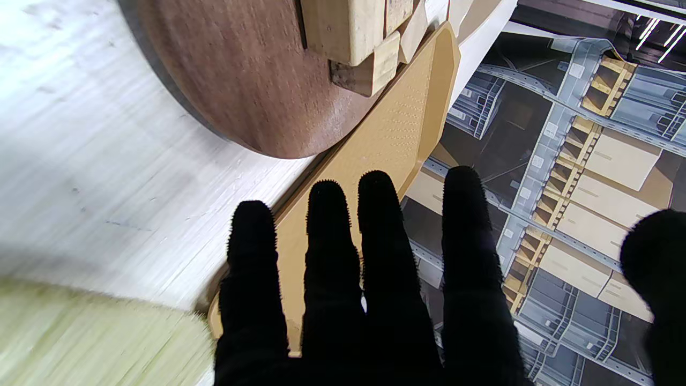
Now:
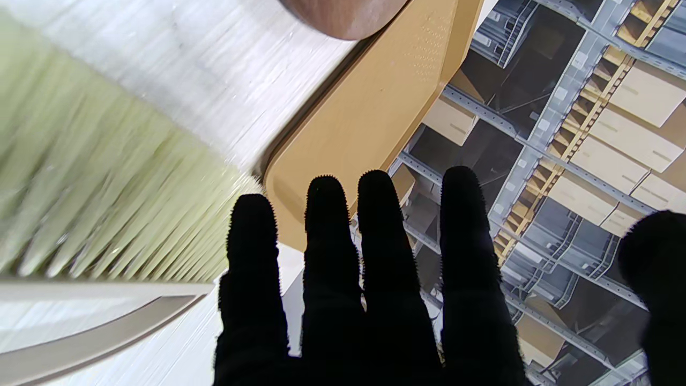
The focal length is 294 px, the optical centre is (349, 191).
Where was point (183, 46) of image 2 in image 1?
[88, 209]
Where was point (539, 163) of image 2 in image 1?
[526, 232]
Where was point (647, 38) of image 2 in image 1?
[610, 108]
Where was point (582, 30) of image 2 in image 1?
[549, 102]
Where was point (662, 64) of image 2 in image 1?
[628, 130]
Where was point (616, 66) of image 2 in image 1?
[586, 134]
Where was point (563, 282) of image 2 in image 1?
[568, 367]
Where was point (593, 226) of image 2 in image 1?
[591, 298]
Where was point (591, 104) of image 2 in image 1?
[569, 171]
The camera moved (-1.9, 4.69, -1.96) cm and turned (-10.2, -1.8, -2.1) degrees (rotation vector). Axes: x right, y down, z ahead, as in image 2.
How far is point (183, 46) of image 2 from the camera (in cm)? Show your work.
Same point in image 1: (88, 209)
Lens distortion: small
With the camera's turn undone = (88, 209) rotated by (10.2, 1.8, 2.1) degrees = (103, 147)
Disparity in y = 147 - 46 = 101 px
Pixels from centre = 147 - 191 = -44 px
Depth = (focal length * move down - pixels from centre * move ahead) / disparity = (294 * 4.69 - (-44) * (-1.96)) / 101 = (1378.86 - 86.24) / 101 = 1292.62 / 101 = 12.8 cm
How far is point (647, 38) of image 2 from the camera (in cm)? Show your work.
Same point in image 1: (610, 108)
Lens distortion: too large to triangulate
Estimated depth: about 53.6 cm
